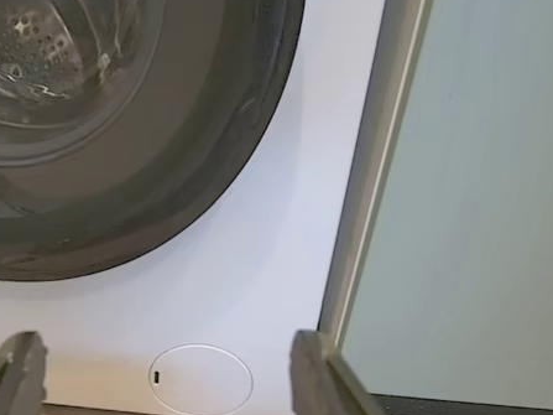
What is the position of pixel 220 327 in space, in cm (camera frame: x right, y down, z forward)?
(-5.7, 12.1, 61.4)

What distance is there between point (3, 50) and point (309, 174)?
0.278 meters

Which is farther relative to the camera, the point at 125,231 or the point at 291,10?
the point at 125,231

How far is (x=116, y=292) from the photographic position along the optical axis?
58.4 cm

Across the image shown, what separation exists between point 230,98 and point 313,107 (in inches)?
3.13

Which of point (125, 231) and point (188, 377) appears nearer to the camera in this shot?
point (125, 231)

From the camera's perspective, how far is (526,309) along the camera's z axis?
0.645 m

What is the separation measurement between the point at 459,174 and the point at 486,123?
0.047 m

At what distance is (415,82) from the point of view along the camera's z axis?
1.705 ft

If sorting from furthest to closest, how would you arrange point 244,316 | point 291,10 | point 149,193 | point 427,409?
point 427,409 > point 244,316 > point 149,193 > point 291,10

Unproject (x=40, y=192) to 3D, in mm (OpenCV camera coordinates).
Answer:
(-204, -14, 505)

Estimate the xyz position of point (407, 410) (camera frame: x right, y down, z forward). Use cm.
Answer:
(14.8, 23.5, 73.2)

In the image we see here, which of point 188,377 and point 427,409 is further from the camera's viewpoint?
point 427,409

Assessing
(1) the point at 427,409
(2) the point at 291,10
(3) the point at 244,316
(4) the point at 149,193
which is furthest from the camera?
(1) the point at 427,409

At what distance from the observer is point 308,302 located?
0.608 metres

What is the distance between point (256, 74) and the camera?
0.449 m

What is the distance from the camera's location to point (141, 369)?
0.639 meters

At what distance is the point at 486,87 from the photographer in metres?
0.527

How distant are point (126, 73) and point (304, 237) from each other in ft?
0.703

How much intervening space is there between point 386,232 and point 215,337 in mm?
196

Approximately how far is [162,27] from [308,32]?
109 mm

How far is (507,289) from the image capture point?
63.0 cm

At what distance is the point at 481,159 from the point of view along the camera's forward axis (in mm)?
558
